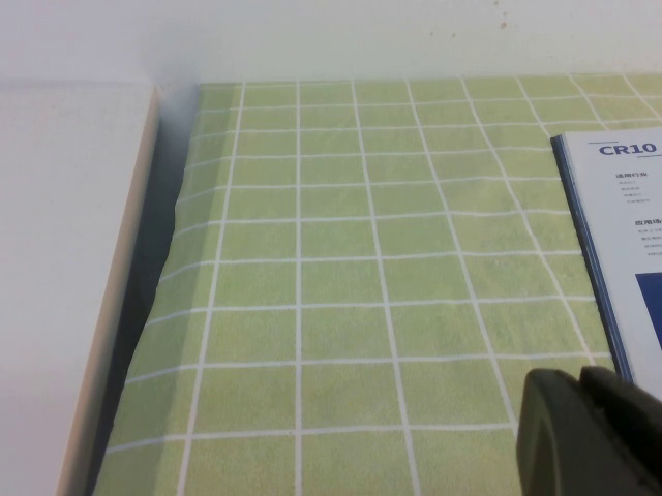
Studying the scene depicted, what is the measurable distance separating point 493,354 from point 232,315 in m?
0.14

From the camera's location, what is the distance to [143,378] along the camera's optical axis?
32.2cm

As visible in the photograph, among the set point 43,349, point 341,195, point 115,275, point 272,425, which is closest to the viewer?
point 272,425

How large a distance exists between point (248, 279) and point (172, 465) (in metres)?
0.13

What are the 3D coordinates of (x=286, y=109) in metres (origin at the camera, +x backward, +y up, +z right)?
(-0.557, 0.131, -0.037)

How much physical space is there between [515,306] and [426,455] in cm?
11.5

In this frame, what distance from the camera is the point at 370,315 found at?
1.163ft

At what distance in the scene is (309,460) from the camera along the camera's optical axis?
284 millimetres

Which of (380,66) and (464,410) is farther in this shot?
(380,66)

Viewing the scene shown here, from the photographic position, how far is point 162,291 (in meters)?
0.37

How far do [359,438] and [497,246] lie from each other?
171 mm

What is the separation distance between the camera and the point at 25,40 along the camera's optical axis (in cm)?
56.5

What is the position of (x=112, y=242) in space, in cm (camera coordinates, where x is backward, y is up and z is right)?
(-41.0, 0.9, -14.1)

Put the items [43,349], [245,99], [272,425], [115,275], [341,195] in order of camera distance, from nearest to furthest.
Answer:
1. [272,425]
2. [43,349]
3. [115,275]
4. [341,195]
5. [245,99]

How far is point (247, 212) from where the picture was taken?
435 millimetres

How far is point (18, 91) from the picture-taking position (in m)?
0.59

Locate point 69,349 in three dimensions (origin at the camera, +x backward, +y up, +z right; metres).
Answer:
(-0.339, -0.050, -0.139)

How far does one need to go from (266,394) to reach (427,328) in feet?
0.32

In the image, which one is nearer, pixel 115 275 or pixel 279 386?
pixel 279 386

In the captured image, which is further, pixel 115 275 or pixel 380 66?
pixel 380 66

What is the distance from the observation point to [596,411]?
0.09m

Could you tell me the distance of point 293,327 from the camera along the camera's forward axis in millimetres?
348
